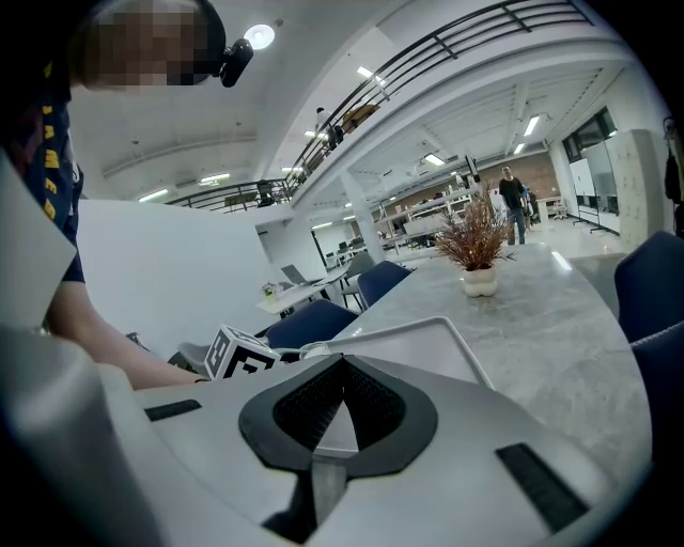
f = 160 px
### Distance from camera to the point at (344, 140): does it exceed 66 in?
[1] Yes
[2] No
1

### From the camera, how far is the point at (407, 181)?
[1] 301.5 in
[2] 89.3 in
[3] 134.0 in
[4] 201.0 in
2

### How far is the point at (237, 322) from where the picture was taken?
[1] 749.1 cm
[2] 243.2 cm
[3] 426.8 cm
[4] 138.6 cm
2

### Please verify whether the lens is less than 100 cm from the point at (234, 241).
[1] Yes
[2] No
2

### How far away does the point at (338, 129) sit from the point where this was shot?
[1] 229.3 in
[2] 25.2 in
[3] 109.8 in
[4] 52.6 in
3

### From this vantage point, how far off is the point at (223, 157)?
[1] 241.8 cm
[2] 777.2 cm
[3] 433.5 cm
3

